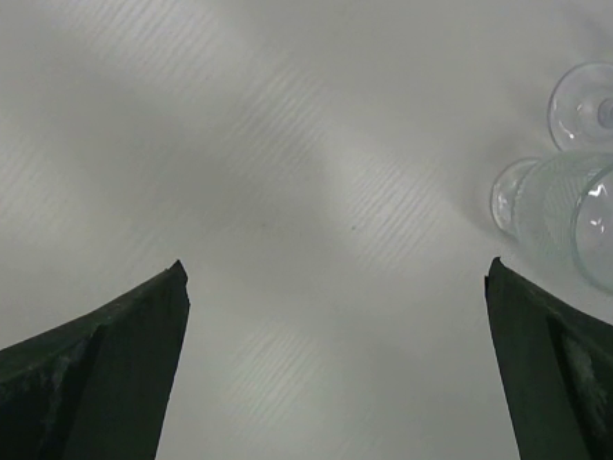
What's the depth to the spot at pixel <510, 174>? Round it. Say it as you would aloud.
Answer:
Thirty-four centimetres
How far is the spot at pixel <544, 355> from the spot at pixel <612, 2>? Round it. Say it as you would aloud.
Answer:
Thirty-three centimetres
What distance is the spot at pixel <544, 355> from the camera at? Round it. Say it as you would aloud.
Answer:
Ten centimetres
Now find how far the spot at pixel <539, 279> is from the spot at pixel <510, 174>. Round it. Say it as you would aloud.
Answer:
Eight centimetres
